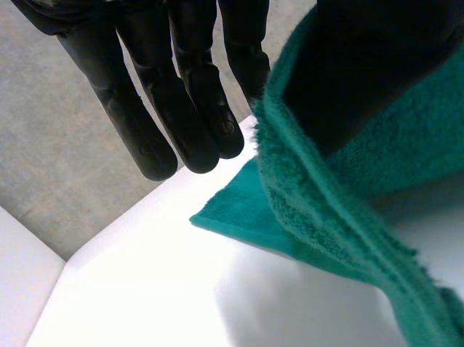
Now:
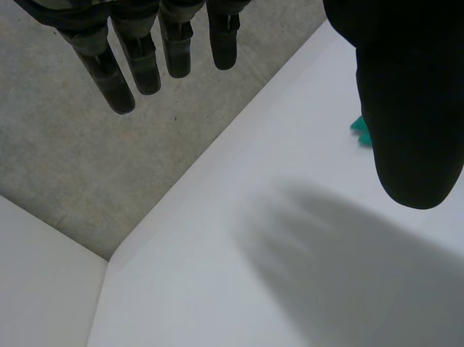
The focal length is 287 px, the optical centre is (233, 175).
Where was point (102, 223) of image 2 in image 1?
[68, 222]
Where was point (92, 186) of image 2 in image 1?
[65, 185]
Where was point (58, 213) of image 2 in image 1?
[25, 206]
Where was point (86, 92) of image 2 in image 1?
[77, 96]
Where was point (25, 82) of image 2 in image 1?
[20, 77]
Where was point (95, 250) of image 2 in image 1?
[55, 249]
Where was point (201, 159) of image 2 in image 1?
[176, 175]
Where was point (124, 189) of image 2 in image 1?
[96, 192]
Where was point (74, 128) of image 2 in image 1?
[59, 127]
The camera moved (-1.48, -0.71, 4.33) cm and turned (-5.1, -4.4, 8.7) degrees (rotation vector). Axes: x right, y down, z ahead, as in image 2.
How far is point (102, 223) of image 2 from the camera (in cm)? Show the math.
Match in image 1: (68, 222)
Lens distortion: small
Corrected for the turn = (68, 222) rotated by (5.1, 4.4, -8.7) degrees = (105, 216)
Disparity in y = 216 − 223 = -7 px, too small to triangulate
Depth ≈ 65.6 cm
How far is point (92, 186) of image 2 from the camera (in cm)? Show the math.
Match in image 1: (65, 185)
Lens distortion: small
Corrected for the turn = (65, 185) rotated by (5.1, 4.4, -8.7) degrees = (95, 182)
Disparity in y = 182 − 186 = -4 px, too small to triangulate
Depth ≈ 63.1 cm
